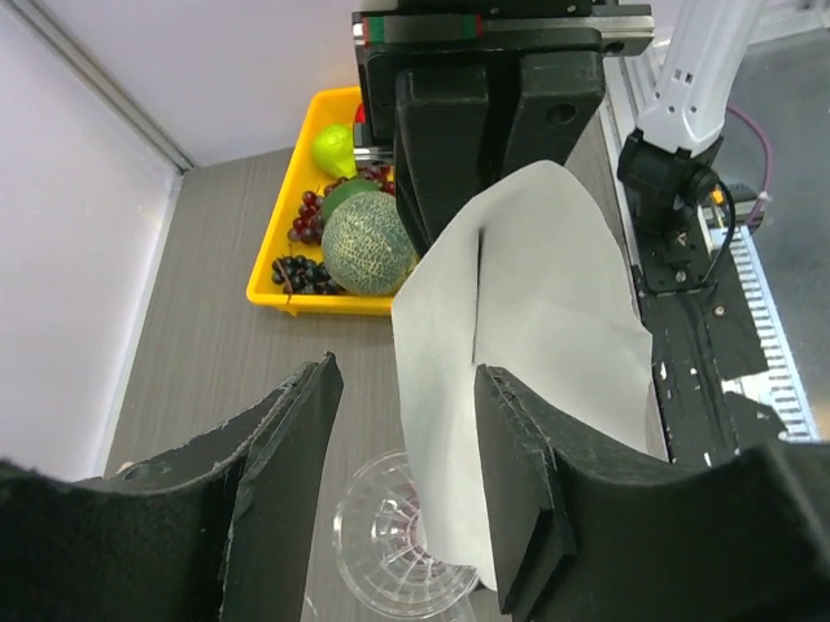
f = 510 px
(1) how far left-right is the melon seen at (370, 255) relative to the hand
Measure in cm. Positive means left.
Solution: +4.3
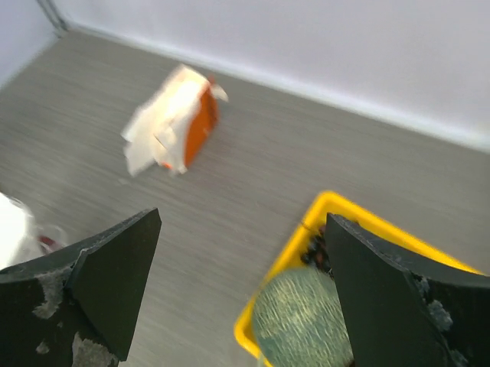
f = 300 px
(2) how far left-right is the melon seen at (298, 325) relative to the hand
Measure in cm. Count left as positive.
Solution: -5.4
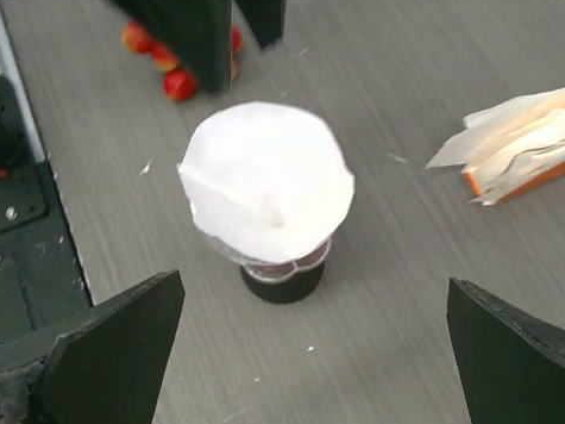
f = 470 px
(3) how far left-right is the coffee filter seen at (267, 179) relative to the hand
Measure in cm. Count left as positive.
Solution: +3.2
